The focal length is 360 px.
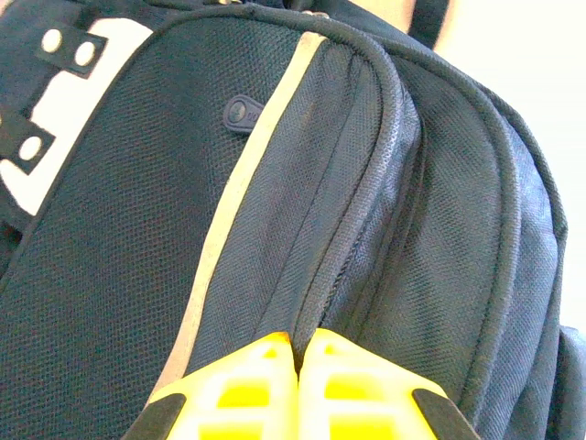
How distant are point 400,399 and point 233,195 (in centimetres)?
8.4

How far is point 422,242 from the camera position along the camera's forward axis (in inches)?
4.35

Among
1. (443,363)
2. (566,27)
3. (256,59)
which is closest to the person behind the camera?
(443,363)

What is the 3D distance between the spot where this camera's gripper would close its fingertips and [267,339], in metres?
0.01

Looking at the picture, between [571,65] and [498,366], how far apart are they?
230 millimetres

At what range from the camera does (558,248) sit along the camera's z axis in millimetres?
121

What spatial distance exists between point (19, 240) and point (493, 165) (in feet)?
0.69

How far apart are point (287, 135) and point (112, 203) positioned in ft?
0.28

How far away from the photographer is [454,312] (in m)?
0.10

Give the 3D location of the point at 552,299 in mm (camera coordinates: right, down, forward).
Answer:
(87, 27, 120)

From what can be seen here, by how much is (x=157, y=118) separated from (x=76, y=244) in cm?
6.4

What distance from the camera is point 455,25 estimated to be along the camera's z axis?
0.844 feet

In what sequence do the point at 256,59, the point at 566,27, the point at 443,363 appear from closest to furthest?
the point at 443,363 → the point at 256,59 → the point at 566,27

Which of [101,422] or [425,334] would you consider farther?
[101,422]

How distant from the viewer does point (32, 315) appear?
0.498 feet

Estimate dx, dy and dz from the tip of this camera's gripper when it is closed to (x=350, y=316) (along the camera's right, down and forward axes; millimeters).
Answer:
(15, -6, 12)

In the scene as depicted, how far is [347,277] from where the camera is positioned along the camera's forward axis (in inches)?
3.95

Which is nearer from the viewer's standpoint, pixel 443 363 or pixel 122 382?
pixel 443 363

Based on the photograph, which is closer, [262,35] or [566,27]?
[262,35]

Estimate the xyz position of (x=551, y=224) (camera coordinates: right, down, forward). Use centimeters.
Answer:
(8.6, 0.2, 11.9)

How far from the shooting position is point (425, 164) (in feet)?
0.38

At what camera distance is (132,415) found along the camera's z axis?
0.425 feet

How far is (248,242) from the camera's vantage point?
0.12m

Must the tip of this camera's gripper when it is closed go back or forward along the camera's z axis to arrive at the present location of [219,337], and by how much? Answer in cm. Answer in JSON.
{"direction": "forward", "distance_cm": 2.5}

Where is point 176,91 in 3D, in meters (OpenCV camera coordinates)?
(-0.051, -0.055, 0.154)

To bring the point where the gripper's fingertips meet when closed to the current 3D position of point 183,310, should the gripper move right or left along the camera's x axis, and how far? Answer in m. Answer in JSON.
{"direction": "left", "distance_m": 0.042}

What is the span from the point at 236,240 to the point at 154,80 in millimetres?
91
